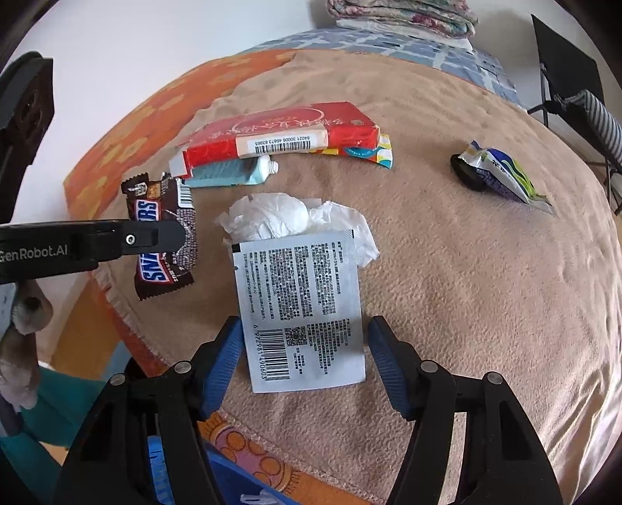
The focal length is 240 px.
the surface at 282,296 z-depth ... 11.1 centimeters
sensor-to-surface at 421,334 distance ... 11.2 centimeters
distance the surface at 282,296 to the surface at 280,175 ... 10.5 centimeters
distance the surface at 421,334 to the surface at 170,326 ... 15.3 centimeters
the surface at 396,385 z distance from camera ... 7.4 centimeters
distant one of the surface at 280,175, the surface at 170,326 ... The surface at 280,175
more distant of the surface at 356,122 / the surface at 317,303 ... The surface at 356,122
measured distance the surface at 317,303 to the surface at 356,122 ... 12.7 centimeters
